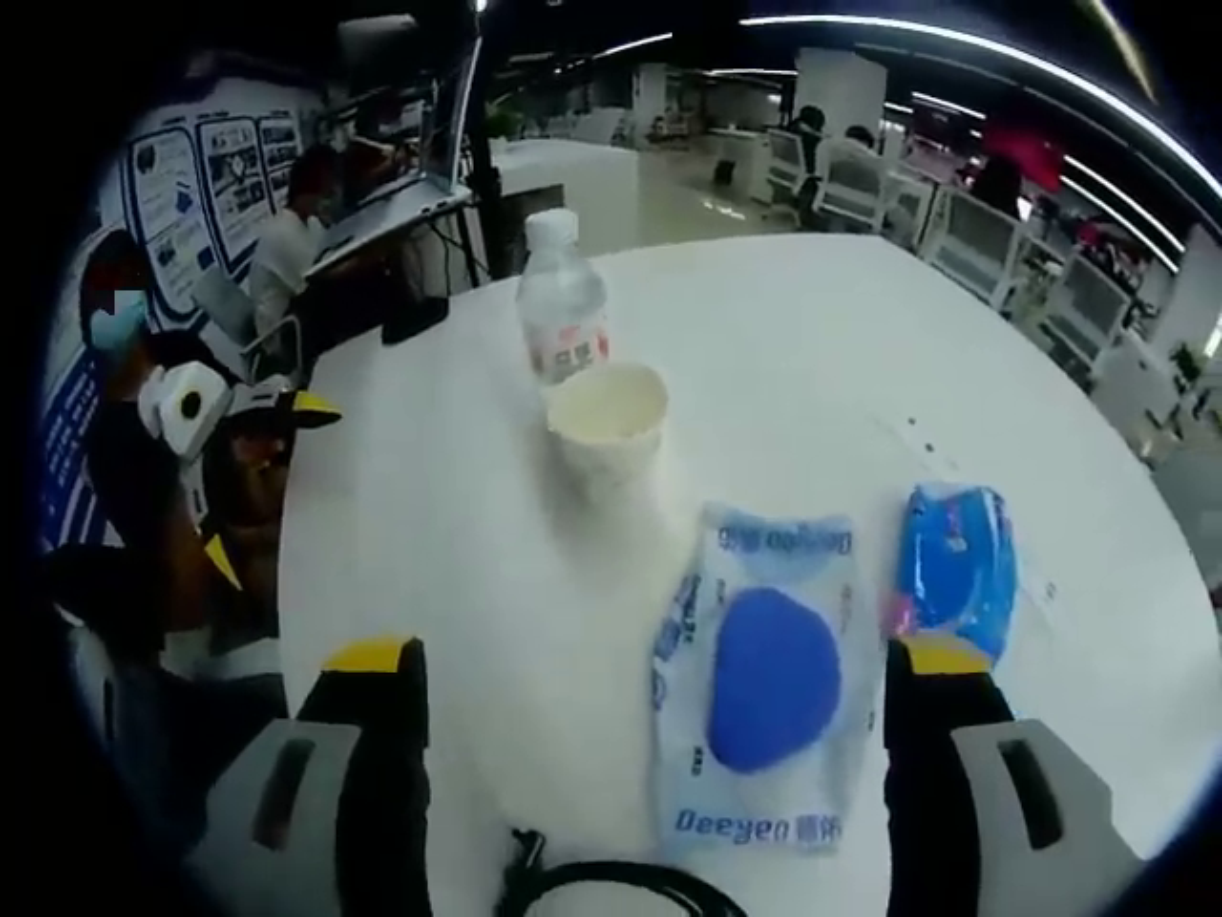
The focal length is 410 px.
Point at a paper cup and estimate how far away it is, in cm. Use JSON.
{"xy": [608, 409], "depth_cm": 24.3}
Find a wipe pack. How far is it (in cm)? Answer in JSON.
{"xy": [770, 644], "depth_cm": 20.8}
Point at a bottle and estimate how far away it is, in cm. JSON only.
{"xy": [562, 291], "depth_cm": 22.5}
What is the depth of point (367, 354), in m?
0.405
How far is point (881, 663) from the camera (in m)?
0.193
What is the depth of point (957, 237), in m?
1.496
